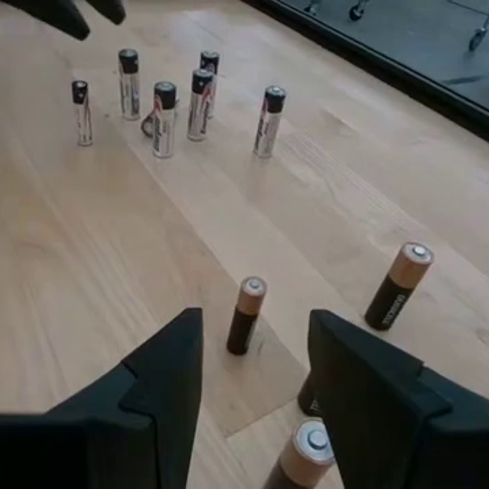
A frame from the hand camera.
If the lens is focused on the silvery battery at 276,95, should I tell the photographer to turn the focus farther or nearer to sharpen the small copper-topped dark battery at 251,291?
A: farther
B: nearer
B
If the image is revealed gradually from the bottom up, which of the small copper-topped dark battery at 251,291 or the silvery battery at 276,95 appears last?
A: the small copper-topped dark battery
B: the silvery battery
B
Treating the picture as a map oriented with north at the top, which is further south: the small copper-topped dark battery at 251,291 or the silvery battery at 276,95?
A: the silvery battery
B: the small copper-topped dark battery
B
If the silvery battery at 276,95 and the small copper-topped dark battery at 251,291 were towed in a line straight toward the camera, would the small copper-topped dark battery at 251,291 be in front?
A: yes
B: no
A
